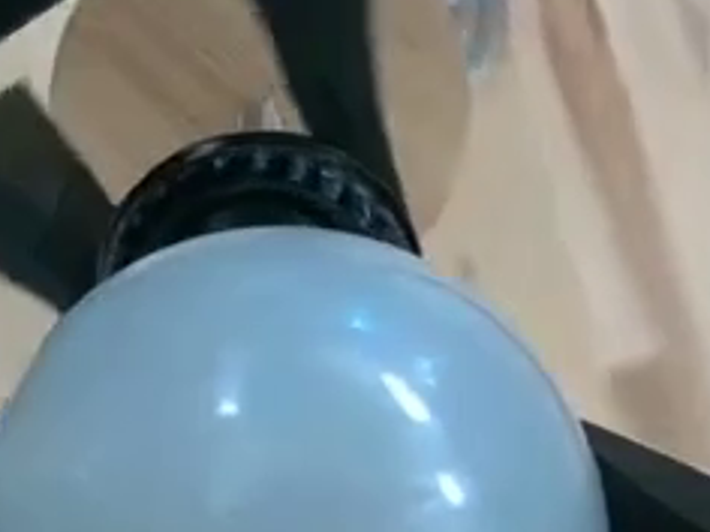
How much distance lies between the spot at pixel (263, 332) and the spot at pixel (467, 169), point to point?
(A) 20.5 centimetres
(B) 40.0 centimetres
B
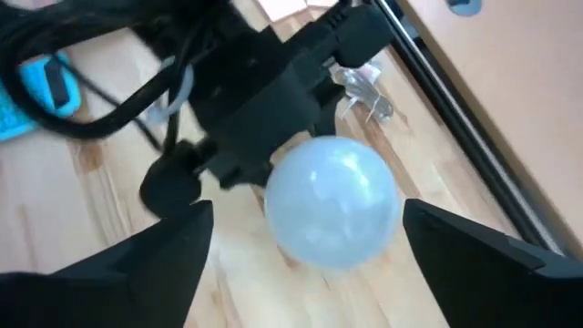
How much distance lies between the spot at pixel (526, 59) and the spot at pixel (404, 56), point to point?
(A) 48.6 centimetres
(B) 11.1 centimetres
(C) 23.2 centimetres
C
